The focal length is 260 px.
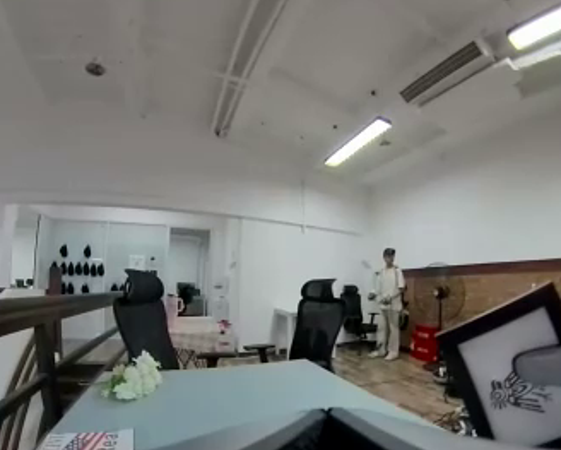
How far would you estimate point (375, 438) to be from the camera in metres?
0.06

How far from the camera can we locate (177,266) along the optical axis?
17.797ft

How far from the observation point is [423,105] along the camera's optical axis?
2234 mm

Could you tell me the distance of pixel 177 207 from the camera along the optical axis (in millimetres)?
3680

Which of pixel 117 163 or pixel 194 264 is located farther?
pixel 194 264

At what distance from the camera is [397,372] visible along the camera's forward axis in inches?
104.19

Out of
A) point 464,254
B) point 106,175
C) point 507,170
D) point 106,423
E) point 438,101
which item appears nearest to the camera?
point 106,423

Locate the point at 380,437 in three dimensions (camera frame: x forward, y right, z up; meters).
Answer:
(0.060, 0.031, -0.068)

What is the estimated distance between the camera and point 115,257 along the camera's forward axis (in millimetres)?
4761

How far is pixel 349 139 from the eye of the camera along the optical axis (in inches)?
123.92

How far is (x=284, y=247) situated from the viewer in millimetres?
4191

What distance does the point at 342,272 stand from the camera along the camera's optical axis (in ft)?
14.59

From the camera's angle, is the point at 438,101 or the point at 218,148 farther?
the point at 218,148

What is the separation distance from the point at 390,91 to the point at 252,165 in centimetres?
229.8

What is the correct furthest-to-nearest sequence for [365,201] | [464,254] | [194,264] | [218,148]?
[194,264], [365,201], [218,148], [464,254]

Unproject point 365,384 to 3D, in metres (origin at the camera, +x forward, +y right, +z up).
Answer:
(2.356, 0.914, -1.732)

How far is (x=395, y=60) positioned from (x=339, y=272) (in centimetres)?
329.9

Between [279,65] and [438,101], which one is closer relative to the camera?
[438,101]

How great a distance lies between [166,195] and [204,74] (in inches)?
66.21

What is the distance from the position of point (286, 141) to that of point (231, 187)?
3.928 feet

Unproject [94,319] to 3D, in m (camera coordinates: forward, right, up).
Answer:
(3.967, -3.385, -1.508)

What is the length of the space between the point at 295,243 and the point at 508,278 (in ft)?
10.29

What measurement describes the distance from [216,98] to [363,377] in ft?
13.66
